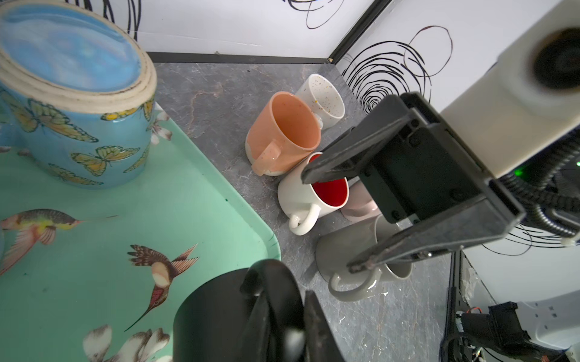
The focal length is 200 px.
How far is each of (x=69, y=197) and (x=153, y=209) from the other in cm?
6.5

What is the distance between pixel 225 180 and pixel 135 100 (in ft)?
0.45

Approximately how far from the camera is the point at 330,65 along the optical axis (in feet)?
2.16

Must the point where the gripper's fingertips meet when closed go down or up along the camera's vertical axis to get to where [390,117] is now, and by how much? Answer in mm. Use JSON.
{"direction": "up", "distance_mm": 90}

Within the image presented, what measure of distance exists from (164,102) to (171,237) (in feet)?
0.58

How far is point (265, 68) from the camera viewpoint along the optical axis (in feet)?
1.47

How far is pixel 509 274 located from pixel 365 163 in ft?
2.82

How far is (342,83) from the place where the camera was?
0.67 metres

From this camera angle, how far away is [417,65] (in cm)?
60.9

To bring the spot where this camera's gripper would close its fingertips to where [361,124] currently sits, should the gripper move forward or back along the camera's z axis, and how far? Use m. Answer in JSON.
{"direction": "forward", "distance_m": 0.032}

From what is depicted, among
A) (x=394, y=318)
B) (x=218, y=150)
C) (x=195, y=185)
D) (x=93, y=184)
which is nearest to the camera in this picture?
(x=93, y=184)

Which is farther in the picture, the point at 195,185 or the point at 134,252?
the point at 195,185

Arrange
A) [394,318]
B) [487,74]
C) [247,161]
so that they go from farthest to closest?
[394,318] > [247,161] > [487,74]

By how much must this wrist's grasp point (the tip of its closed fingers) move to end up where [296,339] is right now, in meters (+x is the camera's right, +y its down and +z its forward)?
(0.004, -0.005, -0.029)

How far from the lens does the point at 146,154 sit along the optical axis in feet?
0.69

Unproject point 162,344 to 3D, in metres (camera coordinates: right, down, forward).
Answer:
(-0.114, 0.136, 0.184)

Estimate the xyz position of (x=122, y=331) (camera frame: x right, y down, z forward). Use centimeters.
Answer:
(-14.1, 11.7, 17.2)

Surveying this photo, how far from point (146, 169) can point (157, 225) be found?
0.206 feet

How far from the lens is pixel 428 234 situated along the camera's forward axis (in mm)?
103

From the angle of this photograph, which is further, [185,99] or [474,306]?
[474,306]

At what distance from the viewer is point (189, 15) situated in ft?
1.04

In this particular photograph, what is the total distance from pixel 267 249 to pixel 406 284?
0.35m

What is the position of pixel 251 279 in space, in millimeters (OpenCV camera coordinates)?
(-18, 45, 103)

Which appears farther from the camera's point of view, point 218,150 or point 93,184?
point 218,150

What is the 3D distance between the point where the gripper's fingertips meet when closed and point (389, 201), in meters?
0.11

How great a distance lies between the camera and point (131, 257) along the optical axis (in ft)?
0.64

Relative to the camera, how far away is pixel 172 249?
0.22m
